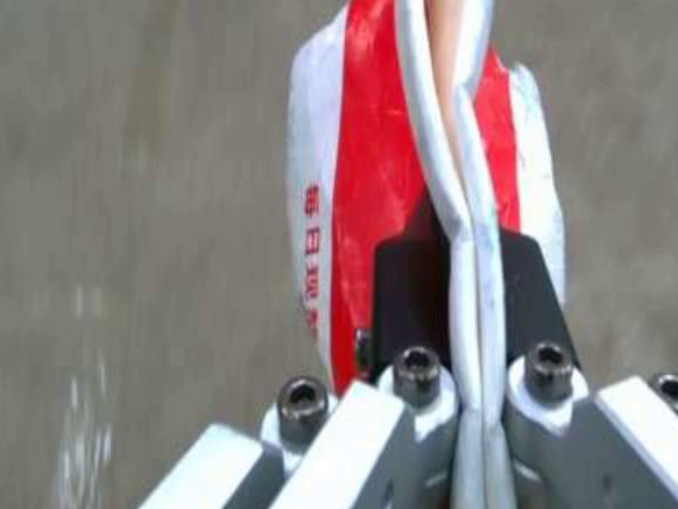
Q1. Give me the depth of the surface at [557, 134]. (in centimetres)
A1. 82.8

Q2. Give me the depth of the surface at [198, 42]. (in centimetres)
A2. 91.6

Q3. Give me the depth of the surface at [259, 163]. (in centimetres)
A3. 74.9

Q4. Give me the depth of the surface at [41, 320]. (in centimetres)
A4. 59.0

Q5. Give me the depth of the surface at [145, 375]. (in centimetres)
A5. 55.9

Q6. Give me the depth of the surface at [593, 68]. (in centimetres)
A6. 95.4

